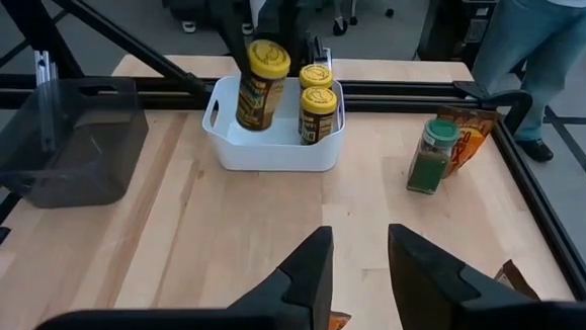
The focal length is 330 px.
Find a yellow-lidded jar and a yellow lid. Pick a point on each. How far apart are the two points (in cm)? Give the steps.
Yellow-lidded jar: at (261, 86), depth ≈ 36.6 cm
Yellow lid: at (268, 56), depth ≈ 35.2 cm
Offset in the image plane ≈ 3.1 cm
Depth offset = 36.6 - 35.2 = 1.4 cm
Total distance = √(offset in the image plane² + depth offset²) = √(3.1² + 1.4²) = 3.4 cm
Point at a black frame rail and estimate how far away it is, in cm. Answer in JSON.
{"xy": [176, 91], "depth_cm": 59.9}
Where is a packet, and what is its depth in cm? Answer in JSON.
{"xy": [476, 121], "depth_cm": 43.5}
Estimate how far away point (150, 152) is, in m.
0.519
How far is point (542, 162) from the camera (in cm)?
176.1
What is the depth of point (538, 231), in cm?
45.0
